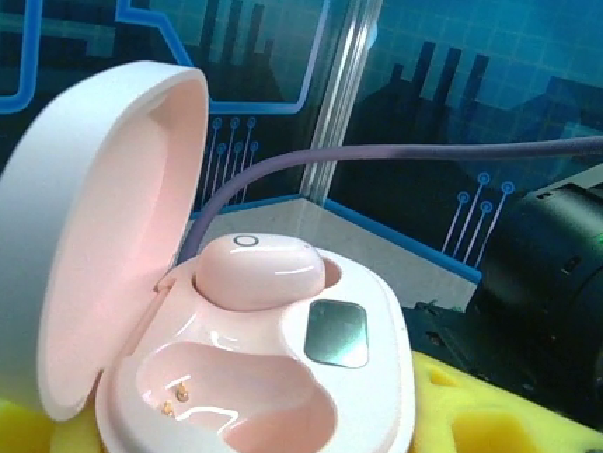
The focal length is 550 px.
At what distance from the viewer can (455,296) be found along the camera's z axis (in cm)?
74.0

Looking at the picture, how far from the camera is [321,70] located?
2.975 feet

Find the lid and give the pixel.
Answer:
(84, 230)

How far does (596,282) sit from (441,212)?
733 mm

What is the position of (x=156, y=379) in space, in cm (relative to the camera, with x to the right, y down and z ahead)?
(-1.9, 1.9, 7.0)

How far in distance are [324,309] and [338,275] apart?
13 mm

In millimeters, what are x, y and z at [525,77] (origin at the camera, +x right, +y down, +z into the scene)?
(314, -210, 783)

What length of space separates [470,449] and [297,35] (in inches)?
32.21

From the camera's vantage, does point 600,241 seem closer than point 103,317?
No

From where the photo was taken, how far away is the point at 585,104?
0.746 metres

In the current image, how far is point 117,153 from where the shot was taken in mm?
78

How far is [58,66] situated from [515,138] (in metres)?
0.621

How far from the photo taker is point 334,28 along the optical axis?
88.5 cm

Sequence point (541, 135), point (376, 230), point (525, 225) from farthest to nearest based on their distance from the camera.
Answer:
point (376, 230), point (541, 135), point (525, 225)

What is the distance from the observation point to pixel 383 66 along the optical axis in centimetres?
90.3

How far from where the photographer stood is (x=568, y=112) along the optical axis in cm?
76.0

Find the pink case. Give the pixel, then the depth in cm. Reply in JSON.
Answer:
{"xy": [268, 420], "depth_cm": 6.8}

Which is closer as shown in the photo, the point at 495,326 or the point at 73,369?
the point at 73,369

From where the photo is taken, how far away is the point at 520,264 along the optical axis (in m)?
0.200
